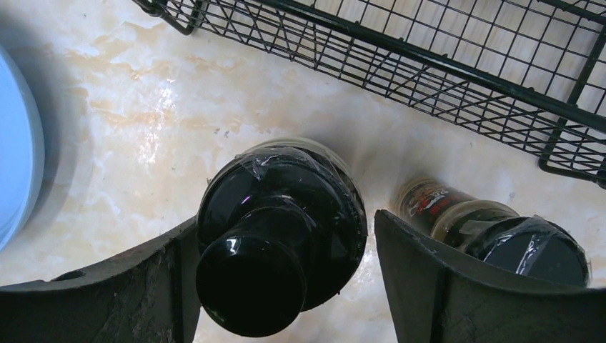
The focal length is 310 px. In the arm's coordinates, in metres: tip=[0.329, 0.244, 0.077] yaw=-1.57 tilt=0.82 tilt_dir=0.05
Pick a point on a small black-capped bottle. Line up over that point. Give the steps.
Small black-capped bottle: pixel (283, 234)
Going straight down, the gripper lands at: (294, 216)
Gap right in the image ~ 0.002 m
Gap up in the image ~ 0.009 m, after correcting for the viewing angle (in raw pixels, the point is below the landing spot)
Image right, in the arm's axes = (cos(yaw), sin(yaw)) = (cos(-1.57), sin(-1.57)) = (0.001, -1.000)
Image up, in the arm's axes = (-sin(yaw), cos(yaw)) = (1.000, 0.001)
Move = gap right * image right + gap up * image up = 0.002 * (0.001, -1.000) + 0.009 * (1.000, 0.001) = (0.009, -0.002) m
Goal = tip + move = (0.329, 0.244) + (0.009, -0.002) = (0.338, 0.242) m
Distance to move = sqrt(0.009**2 + (-0.002)**2) = 0.009 m
Lined up before the move (within 0.02 m)? 0.009 < 0.02, so yes
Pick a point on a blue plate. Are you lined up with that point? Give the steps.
Blue plate: pixel (30, 171)
Going straight down, the gripper lands at: (294, 216)
Gap right in the image ~ -0.164 m
Gap up in the image ~ 0.018 m
Image right, in the arm's axes = (cos(yaw), sin(yaw)) = (cos(-1.57), sin(-1.57)) = (0.001, -1.000)
Image up, in the arm's axes = (-sin(yaw), cos(yaw)) = (1.000, 0.001)
Move = gap right * image right + gap up * image up = -0.164 * (0.001, -1.000) + 0.018 * (1.000, 0.001) = (0.018, 0.164) m
Goal = tip + move = (0.329, 0.244) + (0.018, 0.164) = (0.347, 0.408) m
Distance to move = sqrt(0.018**2 + 0.164**2) = 0.165 m
Lined up (within 0.02 m)? 0.165 >= 0.02, so no
